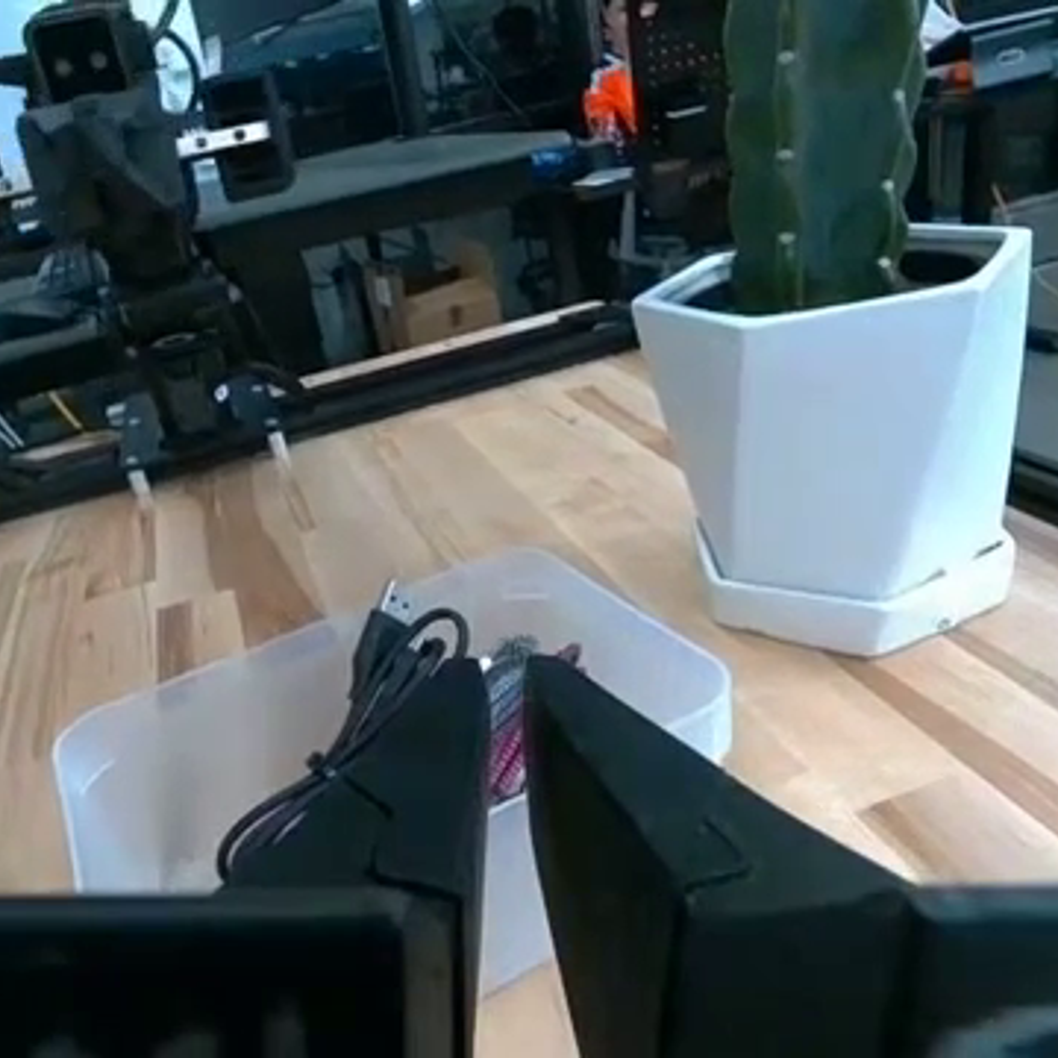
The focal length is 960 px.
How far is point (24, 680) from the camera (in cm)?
49.6
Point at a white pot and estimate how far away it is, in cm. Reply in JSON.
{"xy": [836, 407], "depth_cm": 33.8}
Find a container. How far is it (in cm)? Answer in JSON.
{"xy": [183, 750], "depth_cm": 34.0}
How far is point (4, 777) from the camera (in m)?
0.42
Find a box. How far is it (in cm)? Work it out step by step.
Location: (433, 307)
Opposite edges: (373, 309), (493, 281)
Apparent size = sqrt((493 - 373)**2 + (309 - 281)**2) = 123 px
Real size ~ 44.8 cm
Depth = focal length * real size / apparent size = 960 * 44.8 / 123 = 349.7 cm
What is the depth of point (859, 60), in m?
0.32
